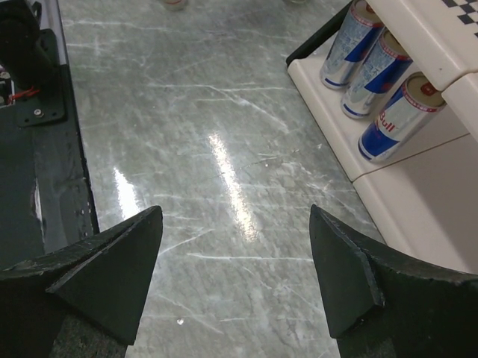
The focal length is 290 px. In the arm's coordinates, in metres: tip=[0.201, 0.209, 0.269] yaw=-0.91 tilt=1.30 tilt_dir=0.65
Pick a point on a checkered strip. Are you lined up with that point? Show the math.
Checkered strip: at (465, 14)
Where the gripper would land if it went straight down: (230, 272)
Error right in the picture ≈ 0.214 m
Error up in the picture ≈ 0.211 m
Picture right, in the arm's axes = (cos(yaw), sin(yaw)) = (cos(-0.91), sin(-0.91)) = (0.614, -0.790)
Picture up, in the arm's axes = (-sin(yaw), cos(yaw)) = (0.790, 0.614)
Move = error right × picture right + error up × picture up = 0.214 × (0.614, -0.790) + 0.211 × (0.790, 0.614) = (0.298, -0.040) m
Goal = tip + move = (0.201, 0.209) + (0.298, -0.040) = (0.499, 0.169) m
Length of the move = √(0.298² + (-0.040)²) = 0.301 m
Lined up (within 0.02 m)? 0.301 ≥ 0.02, so no
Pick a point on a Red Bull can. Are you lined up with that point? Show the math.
Red Bull can: at (414, 104)
Where the gripper would land if it went straight down: (230, 272)
Error right in the picture ≈ 0.199 m
Error up in the picture ≈ 0.165 m
Picture right, in the arm's axes = (cos(yaw), sin(yaw)) = (cos(-0.91), sin(-0.91)) = (0.614, -0.790)
Picture up, in the arm's axes = (-sin(yaw), cos(yaw)) = (0.790, 0.614)
Move = error right × picture right + error up × picture up = 0.199 × (0.614, -0.790) + 0.165 × (0.790, 0.614) = (0.253, -0.056) m
Goal = tip + move = (0.201, 0.209) + (0.253, -0.056) = (0.454, 0.153) m
Length of the move = √(0.253² + (-0.056)²) = 0.259 m
Lined up (within 0.02 m)? 0.259 ≥ 0.02, so no
